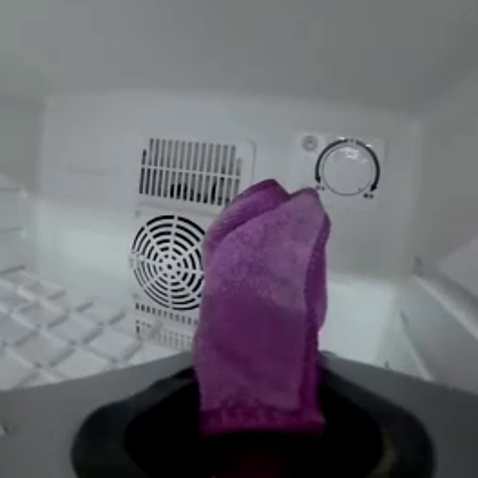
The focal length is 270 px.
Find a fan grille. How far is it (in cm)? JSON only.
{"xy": [167, 247], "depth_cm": 19.9}
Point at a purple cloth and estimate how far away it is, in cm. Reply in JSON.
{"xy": [263, 296], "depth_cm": 9.1}
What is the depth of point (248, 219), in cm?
10.7
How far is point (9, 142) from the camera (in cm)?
19.9
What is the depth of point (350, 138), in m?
0.174
